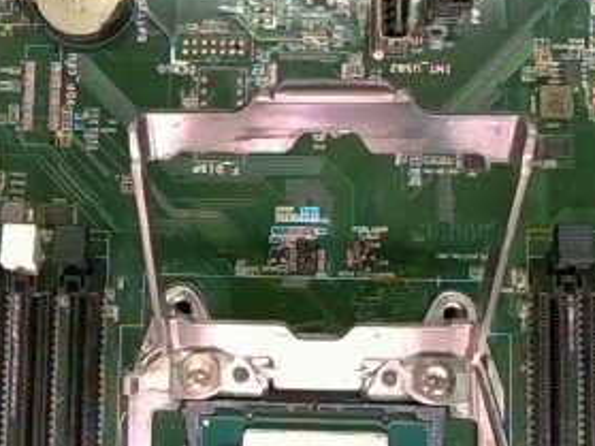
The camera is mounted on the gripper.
Depth to the cpu cover @ (x=329, y=133), please. Give it in centimeters. No need to be exact. Digits only. -> 18
Checking: how far is the point at (x=237, y=33) from my camera right now in centimeters? No need to be exact. Digits only. -> 18
Estimate depth: the point at (x=120, y=233). Give it in centimeters. No need to be exact. Digits only. -> 18
Tell me how far into the scene the point at (x=122, y=203) sits, measured from the camera. Give it in centimeters. No need to be exact. Digits only. -> 18
How far would I have to move to get from the point at (x=497, y=442) to the cpu cover @ (x=329, y=133) in a straight line in centimeters? No need to be exact. Digits only. -> 7
